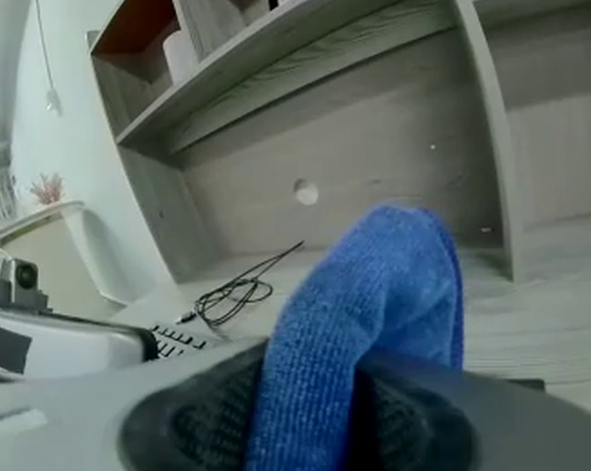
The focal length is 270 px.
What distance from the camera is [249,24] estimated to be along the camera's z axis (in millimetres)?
385

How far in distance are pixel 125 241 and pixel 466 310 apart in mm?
1295

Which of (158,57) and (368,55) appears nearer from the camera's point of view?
(368,55)

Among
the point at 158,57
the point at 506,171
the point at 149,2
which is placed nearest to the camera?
the point at 506,171

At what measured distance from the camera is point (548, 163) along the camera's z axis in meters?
0.267

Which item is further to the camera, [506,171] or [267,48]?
[267,48]

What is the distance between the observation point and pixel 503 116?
180mm

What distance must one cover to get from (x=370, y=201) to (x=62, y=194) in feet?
5.780

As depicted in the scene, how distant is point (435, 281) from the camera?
0.323 ft

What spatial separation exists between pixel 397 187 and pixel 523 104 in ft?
0.686

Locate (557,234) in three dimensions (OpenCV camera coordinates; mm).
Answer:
(329, 8, 263)

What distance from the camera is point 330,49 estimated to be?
327mm

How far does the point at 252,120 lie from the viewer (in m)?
0.469

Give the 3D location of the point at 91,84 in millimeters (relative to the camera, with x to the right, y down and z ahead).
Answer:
(-785, -551, 804)

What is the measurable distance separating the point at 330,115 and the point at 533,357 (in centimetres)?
39.0

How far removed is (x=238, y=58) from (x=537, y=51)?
38.7 cm

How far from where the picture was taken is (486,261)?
0.288m

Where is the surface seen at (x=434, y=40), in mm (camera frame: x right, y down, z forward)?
(177, -245, 271)

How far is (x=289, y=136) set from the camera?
44.8 centimetres

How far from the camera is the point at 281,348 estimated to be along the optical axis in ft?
0.266

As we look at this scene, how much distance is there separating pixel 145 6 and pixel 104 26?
3.84 inches

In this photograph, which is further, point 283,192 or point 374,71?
point 283,192

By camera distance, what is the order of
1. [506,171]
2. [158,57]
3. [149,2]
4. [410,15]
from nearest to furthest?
[506,171] < [410,15] < [149,2] < [158,57]
